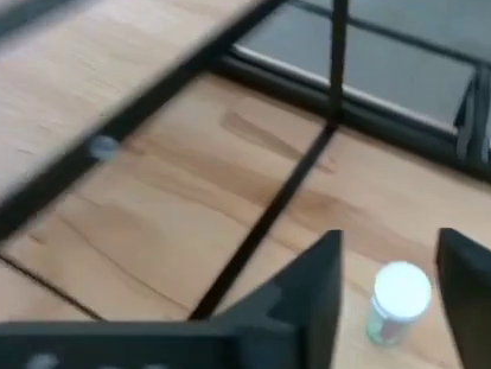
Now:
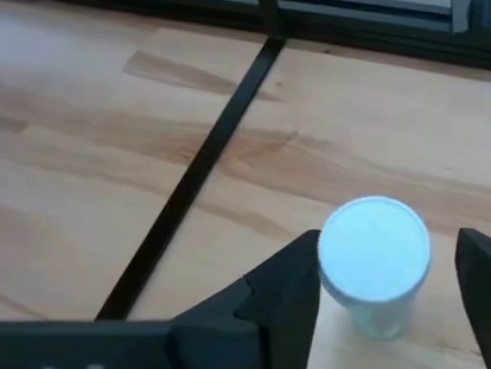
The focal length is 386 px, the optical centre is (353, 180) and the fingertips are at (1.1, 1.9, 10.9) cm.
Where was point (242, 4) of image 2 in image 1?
[316, 98]
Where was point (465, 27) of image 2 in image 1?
[464, 152]
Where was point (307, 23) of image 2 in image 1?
[357, 119]
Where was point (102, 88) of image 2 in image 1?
[202, 135]
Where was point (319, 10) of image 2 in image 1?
[369, 115]
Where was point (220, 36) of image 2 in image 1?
[290, 112]
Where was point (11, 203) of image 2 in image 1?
[136, 210]
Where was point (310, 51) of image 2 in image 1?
[354, 139]
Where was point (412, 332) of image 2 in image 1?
[404, 345]
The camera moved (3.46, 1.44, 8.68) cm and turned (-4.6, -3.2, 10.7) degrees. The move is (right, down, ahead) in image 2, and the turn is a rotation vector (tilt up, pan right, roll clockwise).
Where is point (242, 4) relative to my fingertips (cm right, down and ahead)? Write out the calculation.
Same point in image 1: (316, 98)
Lens distortion: small
Without the rotation = (316, 98) rotated by (4.6, 3.2, -10.7) degrees = (319, 72)
Shift in x = 319 - 242 = 77 px
Pixels from centre = 319 - 353 = -34 px
Depth = (focal length * move right - pixels from centre * move ahead) / shift = (386 * 3.46 - (-34) * 8.68) / 77 = (1335.56 - (-295.12)) / 77 = 1630.68 / 77 = 21.2 cm
Right of the camera = (x - centre x) * depth / focal length = (242 - 353) * 21.2 / 386 = -6.1 cm
Down from the camera = (y - centre y) * depth / focal length = (4 - 180) * 21.2 / 386 = -9.7 cm
From the fingertips = (right, down, depth) - fingertips = (-6.1, -9.7, 21.2) - (1.1, 1.9, 10.9) = (-7.2, -11.6, 10.3) cm
Is that point where the fingertips would close? no
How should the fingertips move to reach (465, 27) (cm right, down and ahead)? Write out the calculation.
Same point in image 1: (464, 152)
Lens distortion: small
Without the rotation = (464, 152) rotated by (4.6, 3.2, -10.7) degrees = (479, 97)
Shift in y = 97 - 27 = 70 px
Pixels from centre = 97 - 180 = -83 px
Depth = (focal length * move down - pixels from centre * move ahead) / shift = (386 * 1.44 - (-83) * 8.68) / 70 = (555.84 - (-720.44)) / 70 = 1276.28 / 70 = 18.2 cm
Right of the camera = (x - centre x) * depth / focal length = (465 - 353) * 18.2 / 386 = 5.3 cm
Down from the camera = (y - centre y) * depth / focal length = (27 - 180) * 18.2 / 386 = -7.2 cm
From the fingertips = (right, down, depth) - fingertips = (5.3, -7.2, 18.2) - (1.1, 1.9, 10.9) = (4.2, -9.1, 7.3) cm
Is that point where the fingertips would close? no
